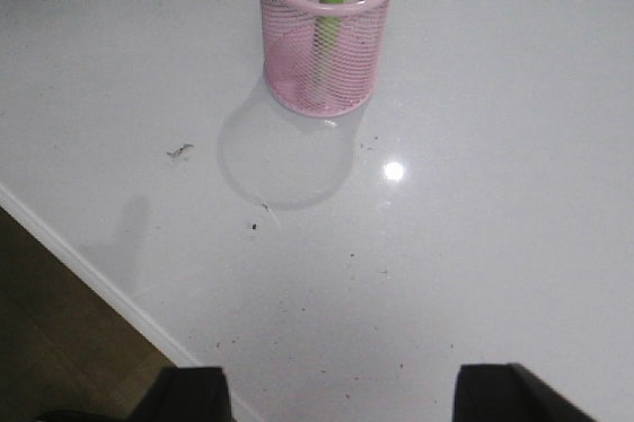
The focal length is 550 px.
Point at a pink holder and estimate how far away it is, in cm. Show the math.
Pixel: (322, 45)
Edge pixels: (265, 58), (377, 58)
Apparent span = 377 - 265 = 112 px
Actual span: about 7.3 cm
Depth = focal length * actual span / apparent span = 550 * 7.3 / 112 = 35.8 cm
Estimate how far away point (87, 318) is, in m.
1.03
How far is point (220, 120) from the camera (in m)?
0.39
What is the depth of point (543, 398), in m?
0.09
